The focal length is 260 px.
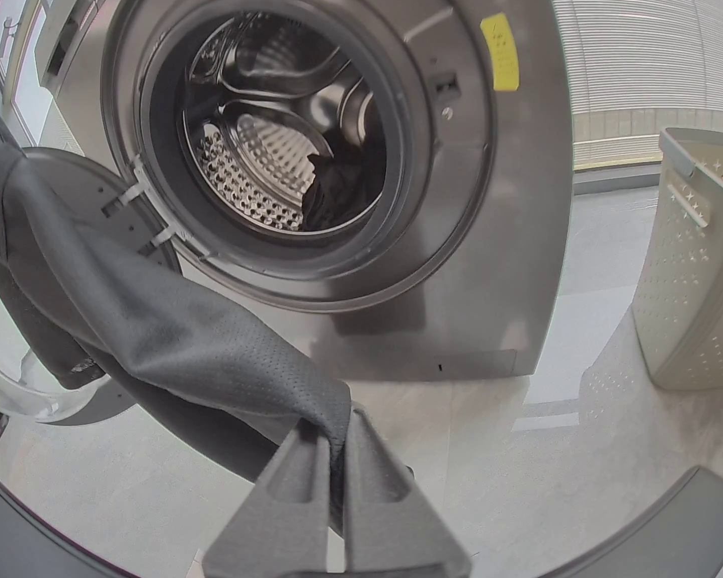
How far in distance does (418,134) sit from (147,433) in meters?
0.931

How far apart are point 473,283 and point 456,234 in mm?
69

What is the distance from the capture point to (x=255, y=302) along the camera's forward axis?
1.301 feet

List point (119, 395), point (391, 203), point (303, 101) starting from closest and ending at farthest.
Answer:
1. point (391, 203)
2. point (119, 395)
3. point (303, 101)

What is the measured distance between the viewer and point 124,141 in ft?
0.740

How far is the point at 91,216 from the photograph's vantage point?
0.221 metres

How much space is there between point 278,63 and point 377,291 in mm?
461

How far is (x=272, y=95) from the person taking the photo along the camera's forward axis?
408 mm

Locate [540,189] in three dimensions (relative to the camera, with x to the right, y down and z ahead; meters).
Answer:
(0.158, -0.082, 0.196)

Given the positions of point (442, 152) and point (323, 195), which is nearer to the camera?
point (442, 152)

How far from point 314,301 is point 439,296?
174mm

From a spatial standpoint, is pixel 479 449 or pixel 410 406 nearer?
pixel 479 449

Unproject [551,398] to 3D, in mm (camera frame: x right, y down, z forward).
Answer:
(325, 191, 383)

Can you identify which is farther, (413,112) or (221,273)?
(221,273)

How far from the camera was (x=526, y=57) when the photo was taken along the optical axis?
12.5 centimetres

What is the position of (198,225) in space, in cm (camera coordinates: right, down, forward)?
(-22.5, -8.6, 31.2)

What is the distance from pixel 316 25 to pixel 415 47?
76 millimetres

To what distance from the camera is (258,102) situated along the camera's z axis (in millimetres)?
426

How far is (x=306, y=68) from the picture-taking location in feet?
1.201

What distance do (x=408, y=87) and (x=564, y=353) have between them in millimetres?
511

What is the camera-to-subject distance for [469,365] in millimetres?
412

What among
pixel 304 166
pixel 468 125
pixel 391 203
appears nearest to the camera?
pixel 468 125

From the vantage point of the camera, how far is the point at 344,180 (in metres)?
0.369
